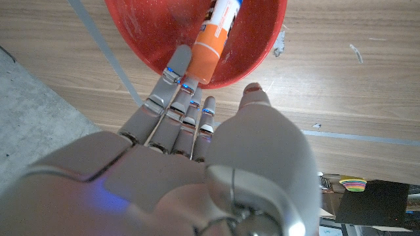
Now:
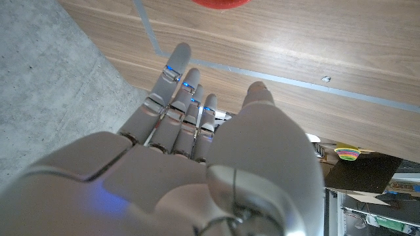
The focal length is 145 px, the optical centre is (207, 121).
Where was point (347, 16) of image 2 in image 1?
[324, 79]
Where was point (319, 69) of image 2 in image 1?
[308, 119]
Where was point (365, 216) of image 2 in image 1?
out of view
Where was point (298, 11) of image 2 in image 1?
[278, 78]
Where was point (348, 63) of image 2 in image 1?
[335, 112]
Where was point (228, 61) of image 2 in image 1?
[219, 118]
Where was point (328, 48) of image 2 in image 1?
[313, 102]
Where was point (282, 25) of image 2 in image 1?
[266, 89]
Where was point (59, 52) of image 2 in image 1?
[43, 130]
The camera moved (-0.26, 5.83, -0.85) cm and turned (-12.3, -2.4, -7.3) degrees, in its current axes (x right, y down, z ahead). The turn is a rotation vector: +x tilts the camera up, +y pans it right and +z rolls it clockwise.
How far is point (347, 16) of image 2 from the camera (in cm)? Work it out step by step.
In image 1: (324, 79)
Lens distortion: small, but non-square pixels can throw off triangulation
Depth by eye ≈ 21.2 cm
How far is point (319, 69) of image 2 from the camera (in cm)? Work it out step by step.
In image 1: (308, 119)
Lens distortion: small, but non-square pixels can throw off triangulation
Depth by eye ≈ 30.4 cm
